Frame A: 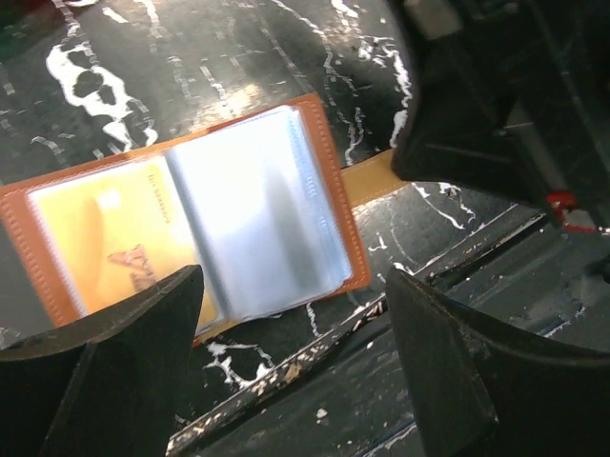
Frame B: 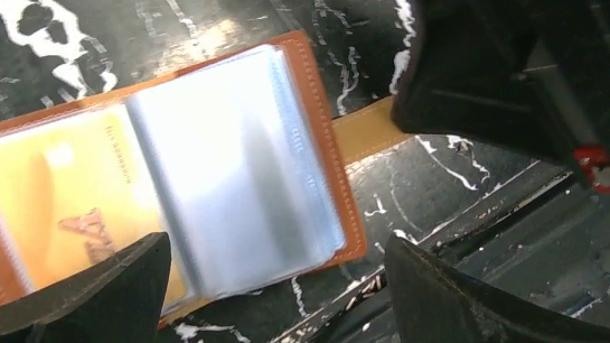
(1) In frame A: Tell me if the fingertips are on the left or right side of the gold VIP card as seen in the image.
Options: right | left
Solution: right
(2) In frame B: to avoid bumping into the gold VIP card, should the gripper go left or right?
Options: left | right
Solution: right
